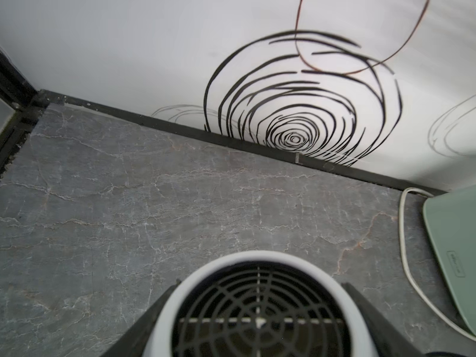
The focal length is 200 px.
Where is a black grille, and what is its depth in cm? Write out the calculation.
Pixel: (259, 309)
Edge pixels: (180, 309), (339, 309)
Apparent span = 339 − 180 = 159 px
Physical span ≈ 5.5 cm
Distance = focal length × physical span / apparent span = 200 × 5.5 / 159 = 6.9 cm
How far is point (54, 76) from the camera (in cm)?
28.8
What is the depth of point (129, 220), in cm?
26.6
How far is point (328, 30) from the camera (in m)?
0.207
